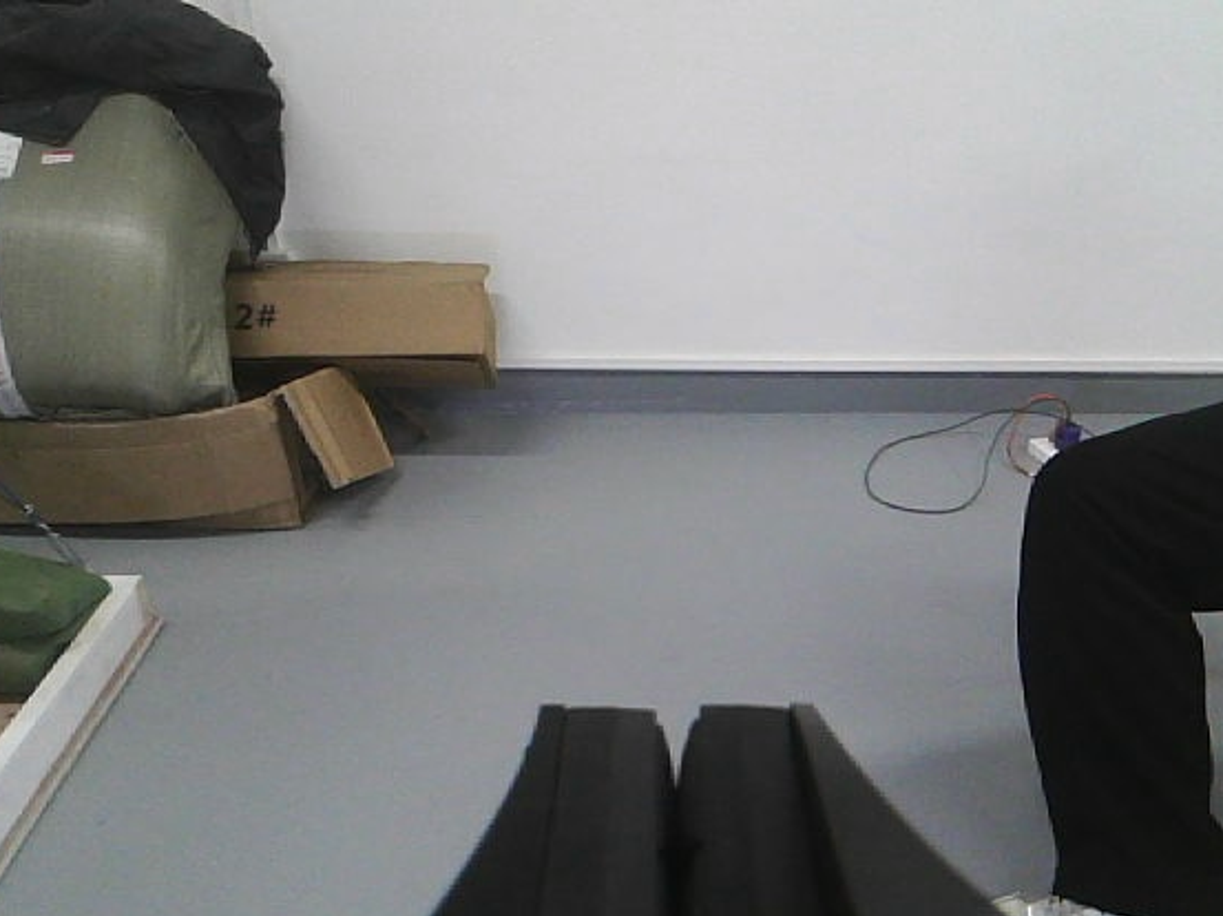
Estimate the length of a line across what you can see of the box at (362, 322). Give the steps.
True size ≈ 25.5 cm
Edges: (362, 262), (362, 383)
Apparent size = 383 − 262 = 121 px
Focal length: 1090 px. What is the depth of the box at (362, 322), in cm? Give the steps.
Depth = focal length × true size ÷ apparent size = 1090 × 25.5 ÷ 121 = 229.7 cm
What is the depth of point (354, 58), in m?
2.136
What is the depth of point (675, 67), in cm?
215.2
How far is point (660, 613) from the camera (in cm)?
177.7
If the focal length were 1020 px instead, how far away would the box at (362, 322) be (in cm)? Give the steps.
Depth = focal length × true size ÷ apparent size = 1020 × 25.5 ÷ 121 = 215.0 cm
